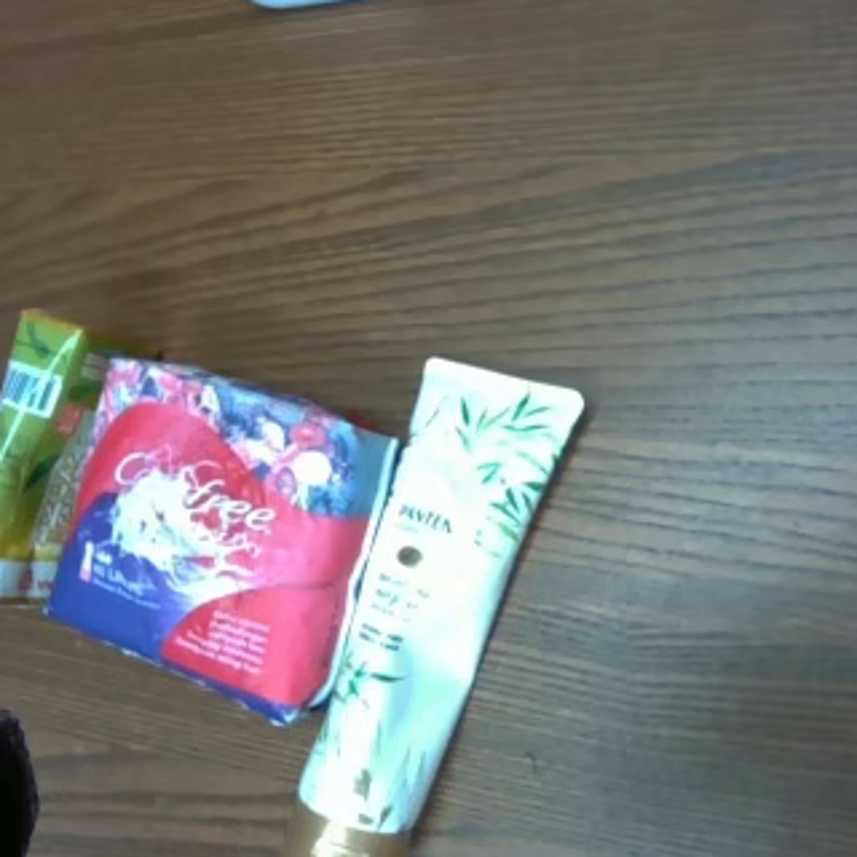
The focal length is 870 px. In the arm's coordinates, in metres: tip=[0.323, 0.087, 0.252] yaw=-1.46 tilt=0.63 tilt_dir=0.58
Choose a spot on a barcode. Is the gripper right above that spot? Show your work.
Barcode: at (30, 384)
Where the gripper would land: (658, 612)
Offset right in the picture ~ -0.264 m
Offset up in the picture ~ 0.094 m
Picture right, in the arm's axes = (cos(yaw), sin(yaw)) = (cos(-1.46), sin(-1.46)) = (0.111, -0.994)
Picture up, in the arm's axes = (-sin(yaw), cos(yaw)) = (0.994, 0.111)
Move = offset right * picture right + offset up * picture up = -0.264 * (0.111, -0.994) + 0.094 * (0.994, 0.111) = (0.064, 0.273) m
Target = tip + move = (0.323, 0.087) + (0.064, 0.273) = (0.387, 0.360) m
Distance to move = sqrt(0.064**2 + 0.273**2) = 0.280 m
Lined up (within 0.02 m)? 0.280 >= 0.02, so no
